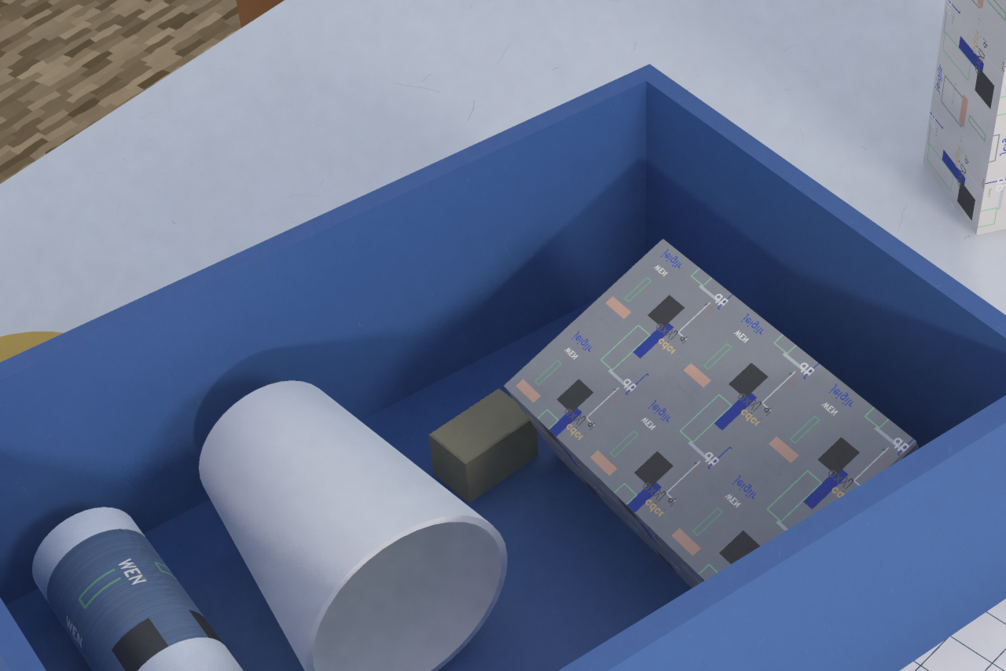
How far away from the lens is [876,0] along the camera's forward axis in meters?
1.061

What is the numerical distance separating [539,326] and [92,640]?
10.88 inches

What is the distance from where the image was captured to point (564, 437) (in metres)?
0.719

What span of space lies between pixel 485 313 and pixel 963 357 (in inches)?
9.17

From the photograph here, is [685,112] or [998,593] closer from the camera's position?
[998,593]

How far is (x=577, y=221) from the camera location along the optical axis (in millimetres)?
829

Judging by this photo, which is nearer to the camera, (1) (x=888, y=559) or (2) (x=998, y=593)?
(1) (x=888, y=559)

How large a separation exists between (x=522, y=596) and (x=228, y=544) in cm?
13.3

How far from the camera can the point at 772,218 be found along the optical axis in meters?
0.764

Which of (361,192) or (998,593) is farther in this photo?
(361,192)

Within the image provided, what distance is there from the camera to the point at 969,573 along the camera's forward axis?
0.690 metres

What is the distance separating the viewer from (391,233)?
760 mm

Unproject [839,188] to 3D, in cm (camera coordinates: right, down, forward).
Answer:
(17.9, -7.8, 93.0)

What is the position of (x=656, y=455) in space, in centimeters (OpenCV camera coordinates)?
(6.1, 4.8, 69.8)

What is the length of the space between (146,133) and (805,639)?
52.9cm

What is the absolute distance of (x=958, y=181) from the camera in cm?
90.3

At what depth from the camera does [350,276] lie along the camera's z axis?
2.492ft
